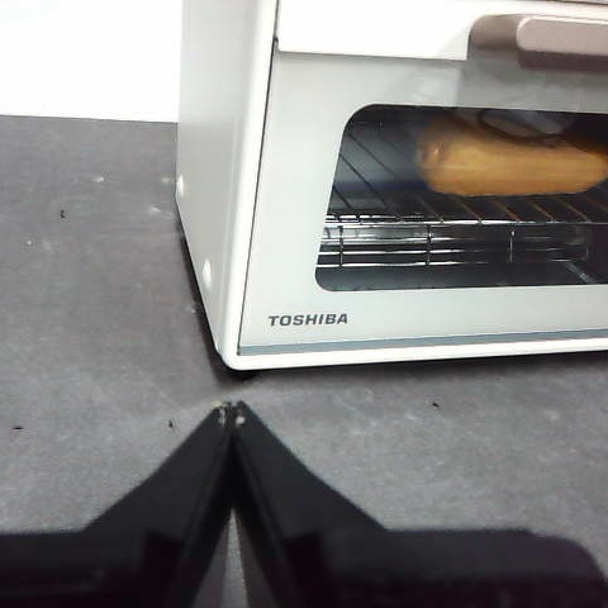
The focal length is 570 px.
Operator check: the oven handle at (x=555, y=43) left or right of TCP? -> right
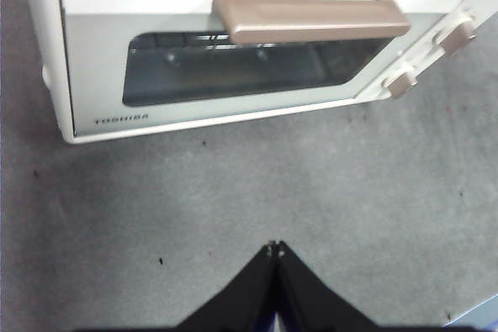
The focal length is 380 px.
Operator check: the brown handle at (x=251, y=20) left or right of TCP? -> left
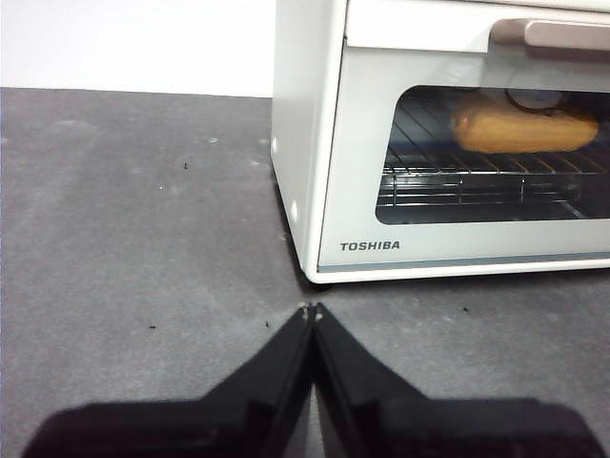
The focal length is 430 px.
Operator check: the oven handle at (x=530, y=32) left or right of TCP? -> right
